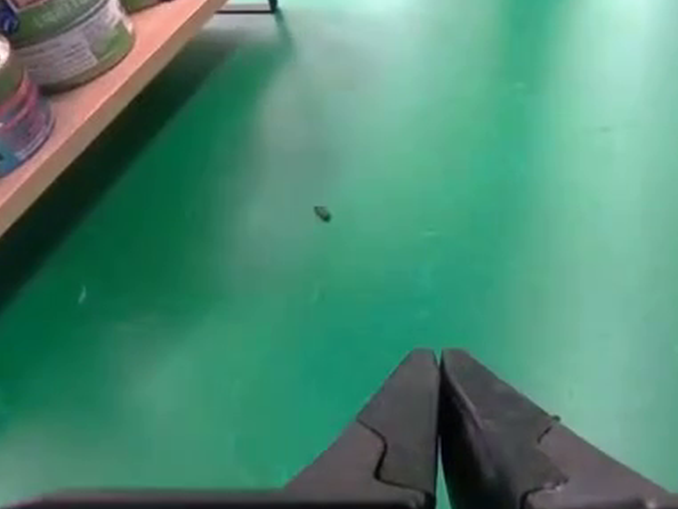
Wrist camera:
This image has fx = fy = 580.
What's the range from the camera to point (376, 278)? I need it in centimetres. Roughly 26.6 cm.
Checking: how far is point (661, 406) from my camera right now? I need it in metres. Roughly 0.193 m.
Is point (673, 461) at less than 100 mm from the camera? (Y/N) N.
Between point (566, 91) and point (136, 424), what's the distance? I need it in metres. Roughly 0.279 m.
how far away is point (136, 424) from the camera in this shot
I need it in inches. Roughly 9.8 in.
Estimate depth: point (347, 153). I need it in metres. Roughly 0.331 m.
